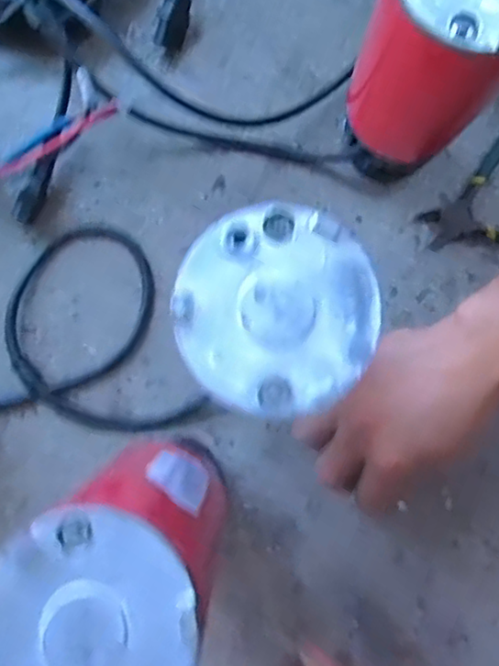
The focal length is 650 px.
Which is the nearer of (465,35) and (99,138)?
(465,35)

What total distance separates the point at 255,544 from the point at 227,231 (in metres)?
0.29

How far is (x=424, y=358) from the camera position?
0.40m

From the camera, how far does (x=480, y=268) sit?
47.2 cm

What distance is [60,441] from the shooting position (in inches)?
18.84

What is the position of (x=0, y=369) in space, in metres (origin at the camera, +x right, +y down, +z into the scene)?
(-0.177, 0.022, 0.481)

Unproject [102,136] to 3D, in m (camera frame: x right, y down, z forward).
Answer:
(-0.109, -0.146, 0.464)

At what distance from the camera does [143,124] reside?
46.1 cm

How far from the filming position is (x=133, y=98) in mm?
454

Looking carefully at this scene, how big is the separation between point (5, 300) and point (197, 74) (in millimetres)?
222

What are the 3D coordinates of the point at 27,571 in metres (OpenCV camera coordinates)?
(-0.074, 0.077, 0.239)

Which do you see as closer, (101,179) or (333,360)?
(333,360)

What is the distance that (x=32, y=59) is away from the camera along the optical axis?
47.5cm

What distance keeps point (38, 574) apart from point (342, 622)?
288 mm

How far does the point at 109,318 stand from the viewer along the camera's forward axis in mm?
480

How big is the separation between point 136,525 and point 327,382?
82mm

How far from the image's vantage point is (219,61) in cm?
48.1

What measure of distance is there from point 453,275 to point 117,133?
26.9 cm

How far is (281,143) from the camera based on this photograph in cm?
46.9

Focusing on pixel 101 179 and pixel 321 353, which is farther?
pixel 101 179
